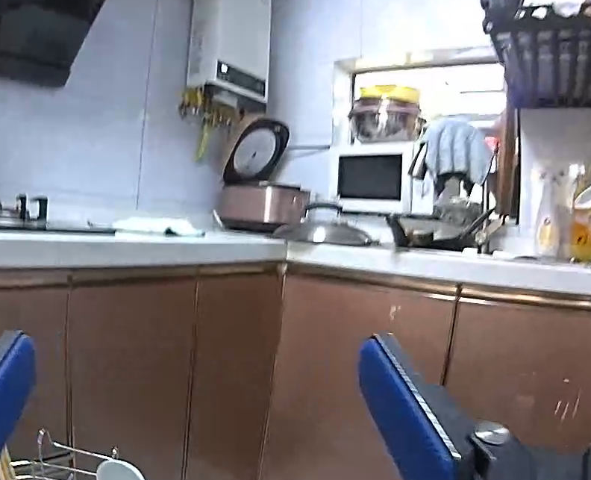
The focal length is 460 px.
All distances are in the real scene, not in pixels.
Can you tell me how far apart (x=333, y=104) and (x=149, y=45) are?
721mm

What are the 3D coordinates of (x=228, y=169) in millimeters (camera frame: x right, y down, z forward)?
(-238, -252, 1634)

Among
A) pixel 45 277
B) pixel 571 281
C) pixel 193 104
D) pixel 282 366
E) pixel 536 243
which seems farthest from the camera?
pixel 193 104

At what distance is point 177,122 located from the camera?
1.55m

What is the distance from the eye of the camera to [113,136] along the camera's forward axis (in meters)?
1.32

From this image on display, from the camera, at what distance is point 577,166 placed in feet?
4.10

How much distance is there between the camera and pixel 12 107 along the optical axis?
3.355 feet

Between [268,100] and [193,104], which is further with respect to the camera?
[268,100]

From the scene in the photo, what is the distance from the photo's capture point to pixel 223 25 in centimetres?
149.6

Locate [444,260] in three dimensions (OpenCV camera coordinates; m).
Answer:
(0.320, 0.047, 0.949)

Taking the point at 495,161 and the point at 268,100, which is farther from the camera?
the point at 268,100

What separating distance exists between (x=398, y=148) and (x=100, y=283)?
1.14 m

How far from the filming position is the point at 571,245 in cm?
119.8

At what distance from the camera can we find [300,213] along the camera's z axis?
1582 millimetres

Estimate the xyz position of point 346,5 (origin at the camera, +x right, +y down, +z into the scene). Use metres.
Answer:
(0.241, -0.923, 1.676)

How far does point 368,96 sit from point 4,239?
1344 mm

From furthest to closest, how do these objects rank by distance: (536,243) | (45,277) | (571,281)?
(536,243) > (571,281) > (45,277)

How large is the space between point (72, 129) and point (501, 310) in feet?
3.97

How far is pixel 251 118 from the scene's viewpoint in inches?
63.62

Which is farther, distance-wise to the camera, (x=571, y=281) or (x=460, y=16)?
(x=460, y=16)

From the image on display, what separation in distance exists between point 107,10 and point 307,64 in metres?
0.82

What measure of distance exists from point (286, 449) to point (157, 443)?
0.42m

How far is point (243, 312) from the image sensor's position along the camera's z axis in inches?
41.17
